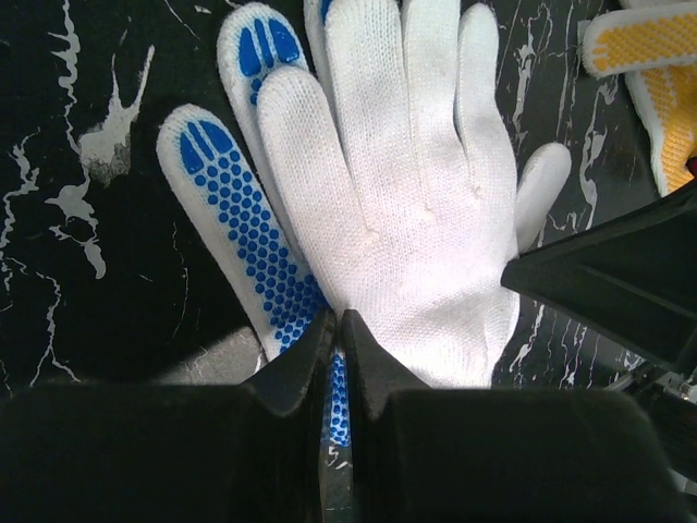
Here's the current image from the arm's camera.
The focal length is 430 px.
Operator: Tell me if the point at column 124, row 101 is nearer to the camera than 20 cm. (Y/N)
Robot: Y
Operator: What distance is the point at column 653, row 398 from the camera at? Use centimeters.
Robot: Around 38.2 cm.
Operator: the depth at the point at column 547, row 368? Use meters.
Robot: The depth is 0.285 m.
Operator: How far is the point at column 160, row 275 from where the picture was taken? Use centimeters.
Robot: Depth: 13.0 cm.
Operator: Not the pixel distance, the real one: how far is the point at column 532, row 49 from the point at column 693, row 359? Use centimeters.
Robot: 14.7 cm or so.
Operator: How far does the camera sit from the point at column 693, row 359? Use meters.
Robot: The camera is 0.163 m from the point at column 693, row 359.
